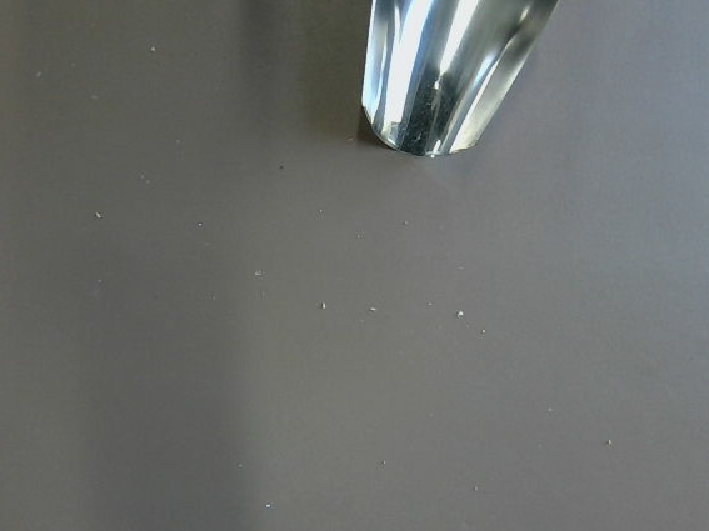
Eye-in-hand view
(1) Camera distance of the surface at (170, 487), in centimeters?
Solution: roughly 33.4cm
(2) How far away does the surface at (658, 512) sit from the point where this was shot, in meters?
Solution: roughly 0.357m
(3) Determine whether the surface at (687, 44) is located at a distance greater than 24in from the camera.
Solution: no
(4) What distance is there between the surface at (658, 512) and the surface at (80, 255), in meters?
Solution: roughly 0.378m
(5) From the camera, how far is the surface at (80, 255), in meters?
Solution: roughly 0.325m
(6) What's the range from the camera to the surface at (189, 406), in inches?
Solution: roughly 13.1in
